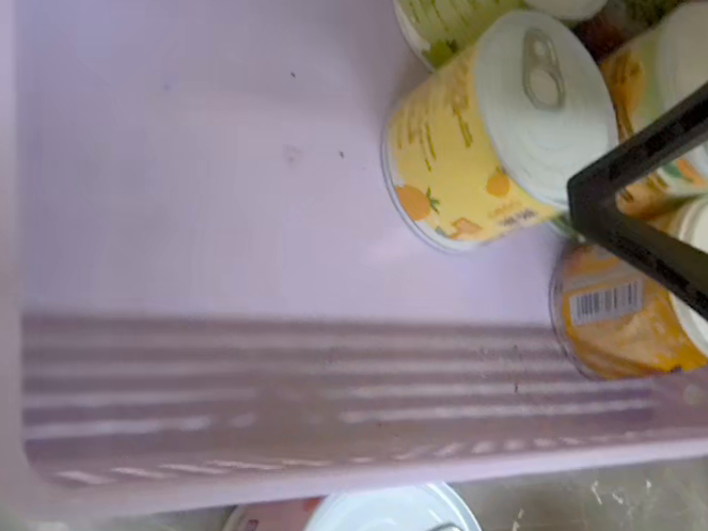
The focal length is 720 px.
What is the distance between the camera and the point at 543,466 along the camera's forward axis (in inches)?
8.60

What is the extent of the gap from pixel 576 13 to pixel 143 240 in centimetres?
19.8

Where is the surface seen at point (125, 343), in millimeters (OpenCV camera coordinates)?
(-79, 26, 242)

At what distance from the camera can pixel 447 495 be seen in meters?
0.226

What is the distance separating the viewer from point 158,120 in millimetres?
268

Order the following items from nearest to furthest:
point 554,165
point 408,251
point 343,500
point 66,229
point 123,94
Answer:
1. point 343,500
2. point 66,229
3. point 123,94
4. point 554,165
5. point 408,251

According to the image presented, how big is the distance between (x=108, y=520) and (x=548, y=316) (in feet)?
0.732

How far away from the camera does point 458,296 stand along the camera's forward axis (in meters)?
0.326

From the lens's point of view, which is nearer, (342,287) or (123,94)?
(123,94)

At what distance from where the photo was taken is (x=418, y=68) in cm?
34.4

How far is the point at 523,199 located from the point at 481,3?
0.085 m

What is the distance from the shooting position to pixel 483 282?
0.336 meters

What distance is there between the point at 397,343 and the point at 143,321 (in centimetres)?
10.8

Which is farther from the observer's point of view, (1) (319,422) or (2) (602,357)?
(2) (602,357)

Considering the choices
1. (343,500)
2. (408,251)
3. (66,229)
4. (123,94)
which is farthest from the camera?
(408,251)

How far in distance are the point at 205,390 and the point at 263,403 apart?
0.023m

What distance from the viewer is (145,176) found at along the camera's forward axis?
0.261 meters

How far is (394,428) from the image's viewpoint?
0.959 feet

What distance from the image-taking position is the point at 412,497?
22.0 centimetres

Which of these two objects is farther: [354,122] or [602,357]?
[602,357]

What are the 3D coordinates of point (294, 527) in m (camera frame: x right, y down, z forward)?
(-0.018, 0.072, 0.202)

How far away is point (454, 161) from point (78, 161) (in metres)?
0.140

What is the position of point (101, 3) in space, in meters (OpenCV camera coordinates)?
(-0.093, -0.089, 0.268)
